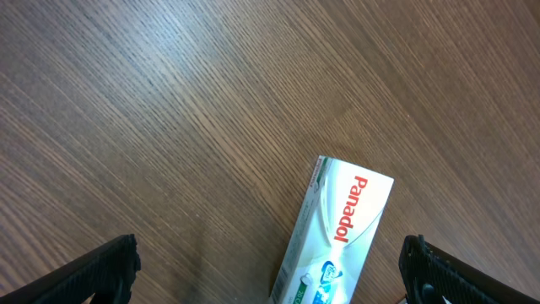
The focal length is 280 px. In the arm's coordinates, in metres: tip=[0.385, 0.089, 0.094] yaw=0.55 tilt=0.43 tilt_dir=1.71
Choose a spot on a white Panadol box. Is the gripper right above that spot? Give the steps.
White Panadol box: at (348, 192)
Going straight down, the gripper lands at: (242, 189)
Error right in the image ≈ 0.070 m
Error up in the image ≈ 0.000 m
Image right, in the arm's axes = (cos(yaw), sin(yaw)) = (cos(0.55), sin(0.55)) = (0.853, 0.523)
Image up, in the arm's axes = (-sin(yaw), cos(yaw)) = (-0.523, 0.853)
Move = error right · image right + error up · image up = 0.070 · (0.853, 0.523) + 0.000 · (-0.523, 0.853) = (0.060, 0.037) m
New position = tip + move = (0.385, 0.089) + (0.060, 0.037) = (0.445, 0.126) m
Distance to move = √(0.060² + 0.037²) = 0.070 m
Lined up (within 0.02 m)? 0.070 ≥ 0.02, so no
